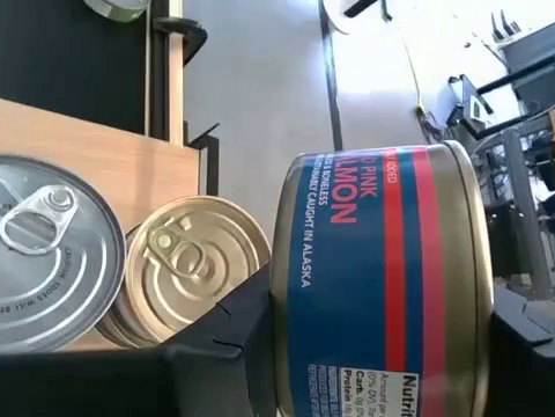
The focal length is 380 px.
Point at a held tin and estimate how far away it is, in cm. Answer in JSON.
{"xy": [384, 278], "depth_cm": 7.5}
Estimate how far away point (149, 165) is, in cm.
32.3
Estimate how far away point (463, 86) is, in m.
3.351
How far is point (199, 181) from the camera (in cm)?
35.3
